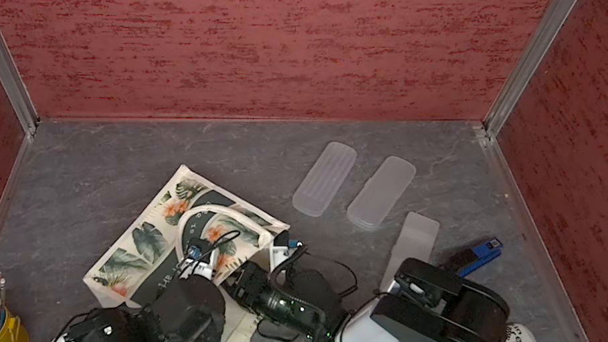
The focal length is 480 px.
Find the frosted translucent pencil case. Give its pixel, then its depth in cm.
(375, 201), 107.6 cm
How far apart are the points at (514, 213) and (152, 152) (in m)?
0.861
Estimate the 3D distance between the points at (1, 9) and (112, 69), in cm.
25.6
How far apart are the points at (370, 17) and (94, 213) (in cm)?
73.0
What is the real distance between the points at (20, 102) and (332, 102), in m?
0.773
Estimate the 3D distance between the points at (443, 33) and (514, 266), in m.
0.515
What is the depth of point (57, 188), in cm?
109.9
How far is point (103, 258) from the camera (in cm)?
84.4
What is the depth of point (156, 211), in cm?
92.1
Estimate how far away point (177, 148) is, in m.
1.183
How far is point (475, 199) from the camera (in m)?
1.094
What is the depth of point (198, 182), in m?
0.949
